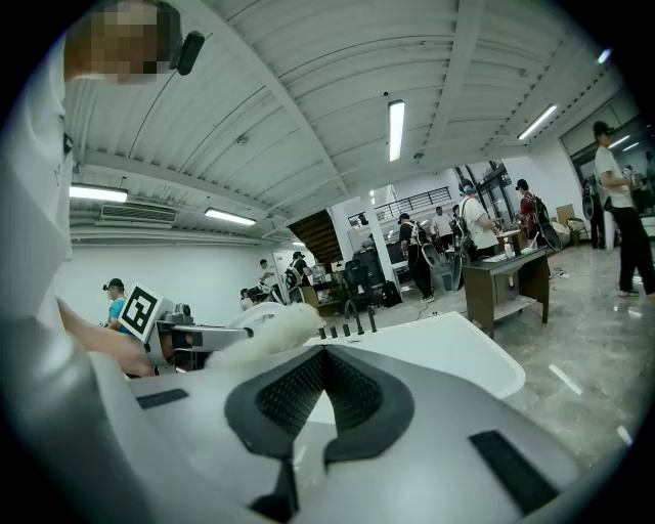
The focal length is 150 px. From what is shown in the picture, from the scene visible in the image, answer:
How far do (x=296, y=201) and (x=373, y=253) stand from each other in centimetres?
214.0

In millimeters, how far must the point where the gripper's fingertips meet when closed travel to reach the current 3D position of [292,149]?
2549

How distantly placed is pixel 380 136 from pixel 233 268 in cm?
415.8

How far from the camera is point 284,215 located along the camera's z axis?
3.62 metres

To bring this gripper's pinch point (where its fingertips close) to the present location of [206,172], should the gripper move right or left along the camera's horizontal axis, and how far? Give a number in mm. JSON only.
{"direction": "left", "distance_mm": 1648}

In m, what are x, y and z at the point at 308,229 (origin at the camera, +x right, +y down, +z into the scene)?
(-0.503, -1.098, 4.530)

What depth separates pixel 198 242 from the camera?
2.73 m

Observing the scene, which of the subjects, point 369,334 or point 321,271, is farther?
point 321,271

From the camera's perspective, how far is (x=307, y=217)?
4244 mm

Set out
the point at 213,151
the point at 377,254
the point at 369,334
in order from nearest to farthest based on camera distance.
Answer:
the point at 369,334, the point at 213,151, the point at 377,254

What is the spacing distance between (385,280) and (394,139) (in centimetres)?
267.0

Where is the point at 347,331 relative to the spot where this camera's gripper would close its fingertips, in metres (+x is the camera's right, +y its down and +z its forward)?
(0.165, 0.412, 0.968)

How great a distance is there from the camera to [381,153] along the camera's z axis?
7.981ft

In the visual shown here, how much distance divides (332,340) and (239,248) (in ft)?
12.58

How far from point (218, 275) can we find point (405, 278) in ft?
14.58

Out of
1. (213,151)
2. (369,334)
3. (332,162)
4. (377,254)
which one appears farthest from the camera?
(377,254)

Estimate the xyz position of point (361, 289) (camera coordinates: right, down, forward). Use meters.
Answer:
(0.682, 0.422, 2.875)

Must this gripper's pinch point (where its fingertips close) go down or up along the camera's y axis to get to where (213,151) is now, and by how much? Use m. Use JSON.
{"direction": "up", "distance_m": 1.485}

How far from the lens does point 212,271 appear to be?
3000 mm

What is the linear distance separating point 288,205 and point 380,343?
11.016 ft

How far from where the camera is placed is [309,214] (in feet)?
12.11

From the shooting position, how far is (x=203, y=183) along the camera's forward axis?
5.661 feet

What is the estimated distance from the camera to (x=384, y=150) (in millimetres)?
2382

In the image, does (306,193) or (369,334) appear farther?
(306,193)

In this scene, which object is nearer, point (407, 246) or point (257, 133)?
point (257, 133)

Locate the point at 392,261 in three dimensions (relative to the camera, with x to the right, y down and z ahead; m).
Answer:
(1.492, -0.118, 3.313)

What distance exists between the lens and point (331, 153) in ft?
7.19
